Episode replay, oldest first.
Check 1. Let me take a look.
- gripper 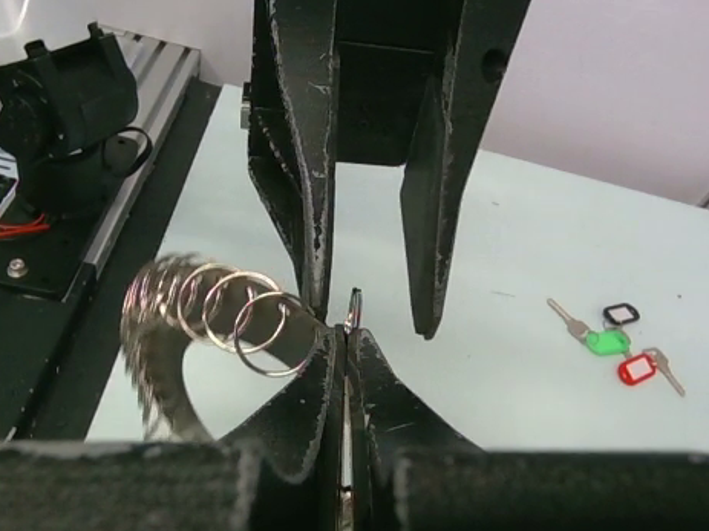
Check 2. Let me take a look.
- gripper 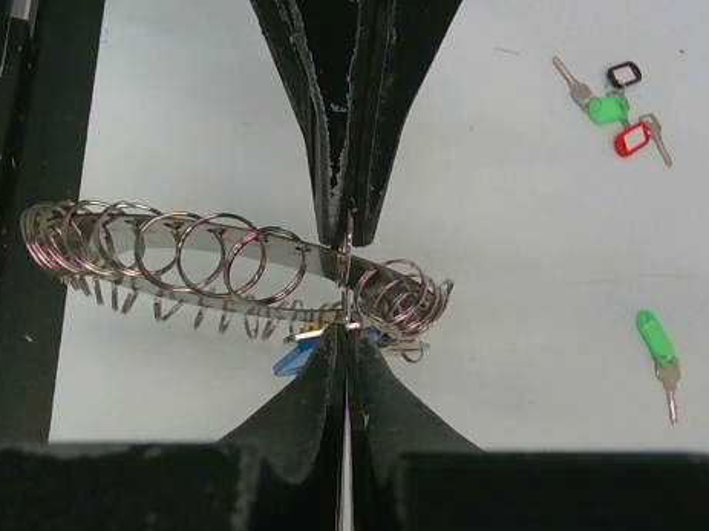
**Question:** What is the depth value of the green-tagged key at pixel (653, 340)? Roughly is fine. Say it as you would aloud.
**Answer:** Eighteen inches.

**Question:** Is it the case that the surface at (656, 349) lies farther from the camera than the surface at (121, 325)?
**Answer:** Yes.

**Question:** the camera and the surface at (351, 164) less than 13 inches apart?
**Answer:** Yes.

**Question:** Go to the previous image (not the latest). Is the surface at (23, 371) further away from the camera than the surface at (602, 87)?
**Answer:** No.

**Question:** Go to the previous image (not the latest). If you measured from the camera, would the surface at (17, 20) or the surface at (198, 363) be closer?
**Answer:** The surface at (17, 20).

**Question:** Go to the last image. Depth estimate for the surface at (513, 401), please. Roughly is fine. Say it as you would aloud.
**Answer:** Sixteen inches.

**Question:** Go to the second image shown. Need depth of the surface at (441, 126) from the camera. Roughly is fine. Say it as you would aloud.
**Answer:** Eighteen inches.

